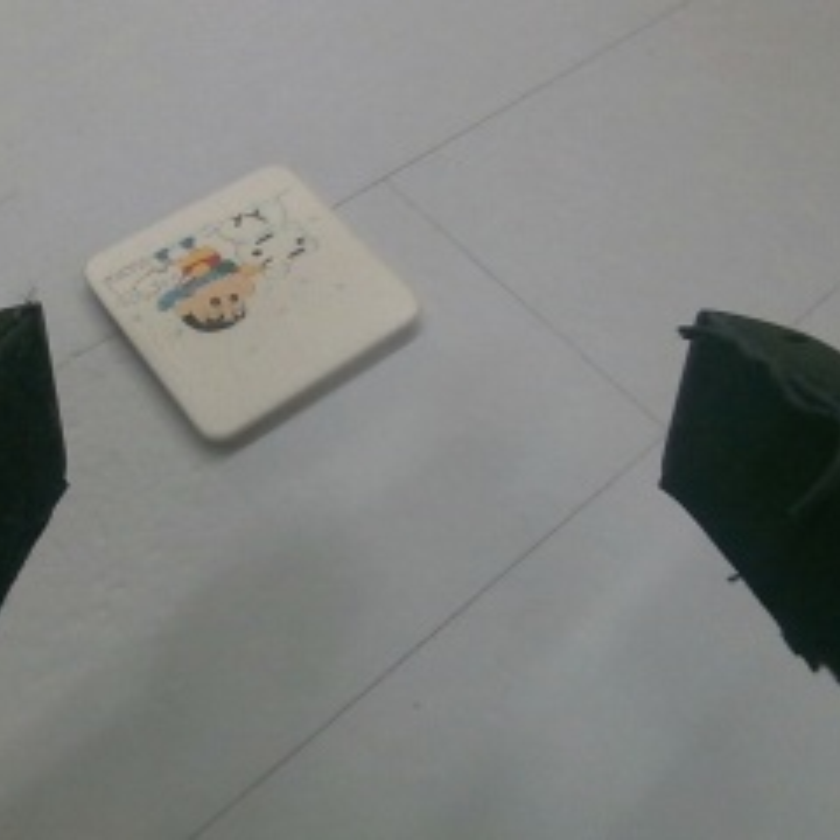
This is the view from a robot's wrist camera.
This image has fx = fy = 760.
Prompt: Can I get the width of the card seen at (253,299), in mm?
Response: In reality, the card seen at (253,299) is 55 millimeters wide.

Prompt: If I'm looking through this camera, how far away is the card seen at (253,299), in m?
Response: Along the camera's viewing axis, the card seen at (253,299) is 0.167 meters out.

